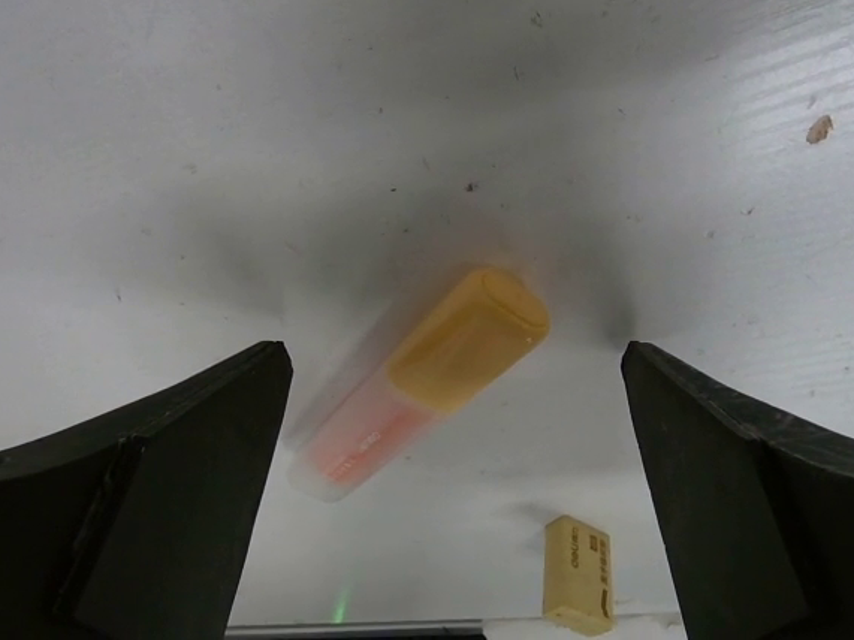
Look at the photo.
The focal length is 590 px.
The separation between the fingertips and the small yellowish eraser @ (579,586) measures 0.101 meters.
In the left-right direction, the orange highlighter @ (489,322) is displaced from the claw by 0.008 meters right.
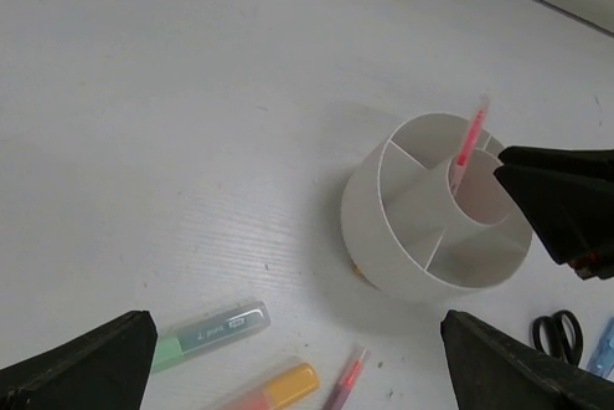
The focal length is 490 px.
The separation between the fingertips and the green highlighter @ (185,342) measures 0.229 meters.
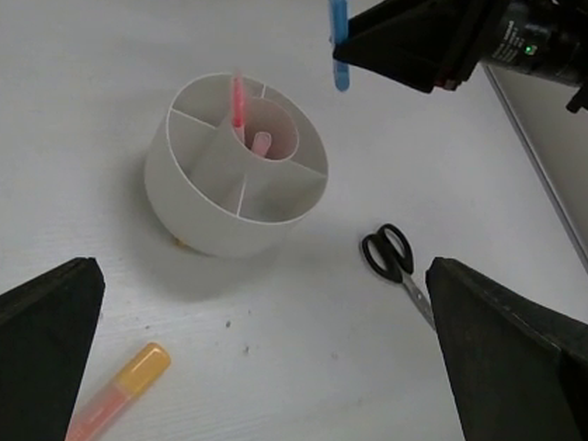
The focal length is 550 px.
The separation between the fingertips and the round white organizer @ (230,201) measures 0.292 meters.
